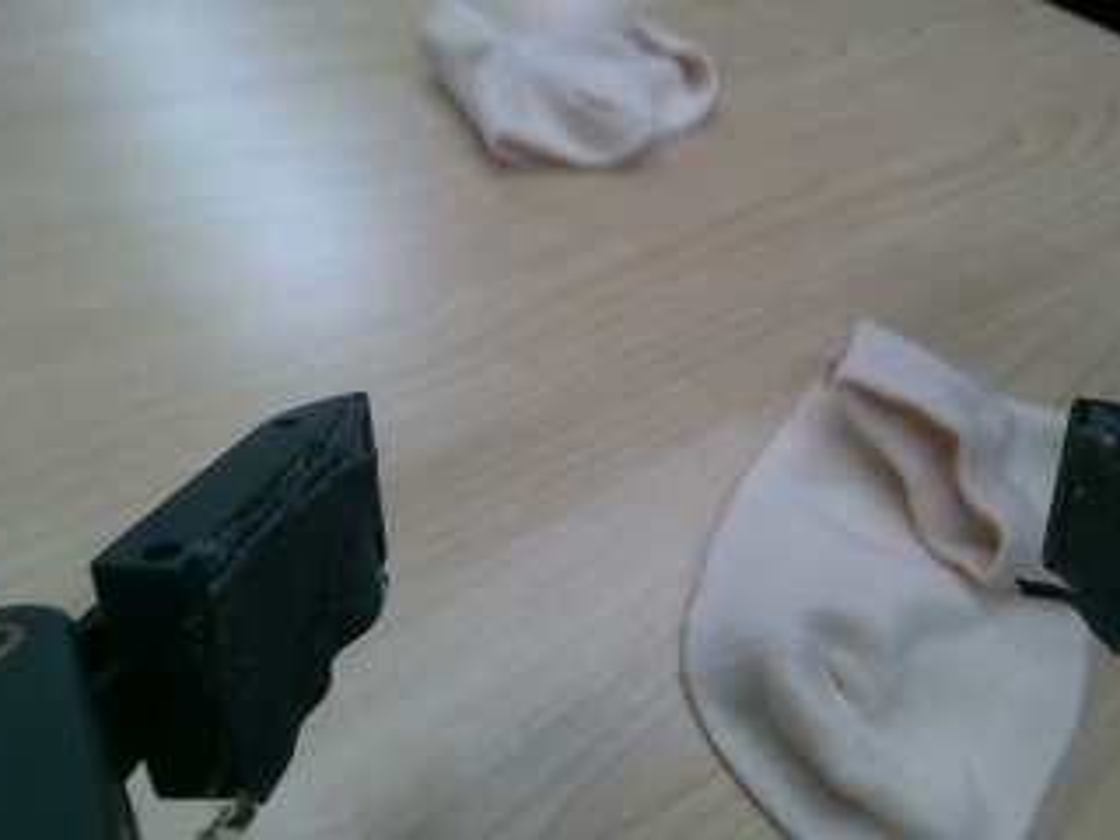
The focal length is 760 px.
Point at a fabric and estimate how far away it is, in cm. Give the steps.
Pixel: (887, 677)
Edges: (719, 528), (1080, 689)
Apparent size = sqrt((1080 - 719)**2 + (689 - 528)**2) = 395 px
Real size ~ 8.2 cm
Depth = focal length * real size / apparent size = 760 * 8.2 / 395 = 15.8 cm
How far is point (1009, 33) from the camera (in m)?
0.45
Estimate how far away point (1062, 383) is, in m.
0.23
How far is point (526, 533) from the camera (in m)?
0.16
